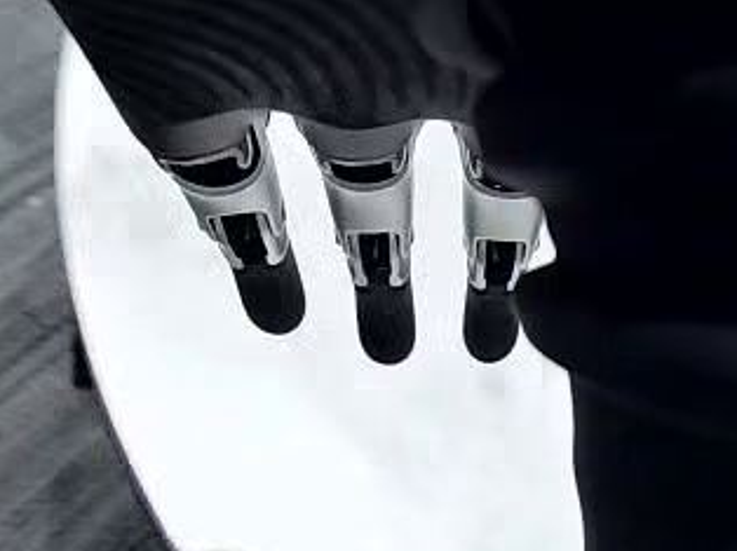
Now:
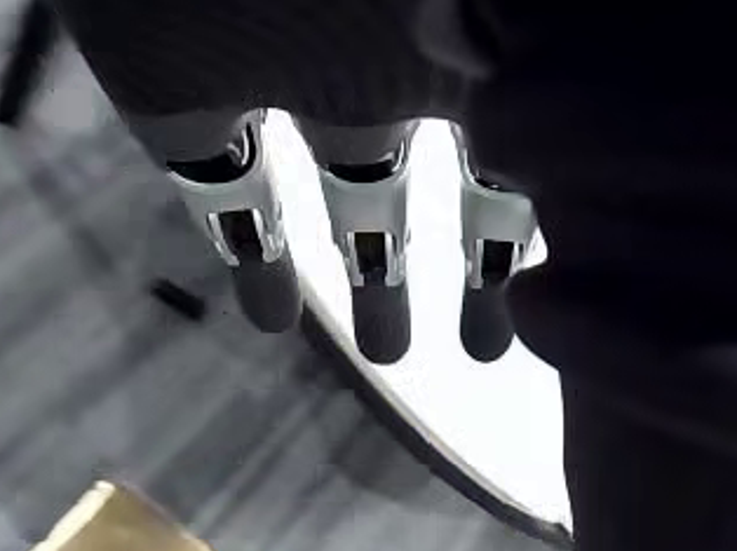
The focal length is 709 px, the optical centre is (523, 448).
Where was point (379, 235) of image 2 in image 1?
on the gripper
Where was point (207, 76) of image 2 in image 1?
on the gripper
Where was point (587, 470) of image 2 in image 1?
on the gripper
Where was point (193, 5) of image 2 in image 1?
on the gripper
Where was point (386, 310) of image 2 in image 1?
on the gripper
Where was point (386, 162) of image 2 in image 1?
on the gripper
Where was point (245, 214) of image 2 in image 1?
on the gripper
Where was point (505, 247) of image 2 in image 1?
on the gripper
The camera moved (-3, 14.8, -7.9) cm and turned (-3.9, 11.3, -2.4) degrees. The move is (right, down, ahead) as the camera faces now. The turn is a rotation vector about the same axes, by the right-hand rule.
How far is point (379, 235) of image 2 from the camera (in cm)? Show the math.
In image 1: it moves with the camera, so can't triangulate
Estimated depth: about 14.9 cm
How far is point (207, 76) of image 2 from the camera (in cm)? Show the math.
In image 1: it moves with the camera, so can't triangulate
Estimated depth: about 8.5 cm
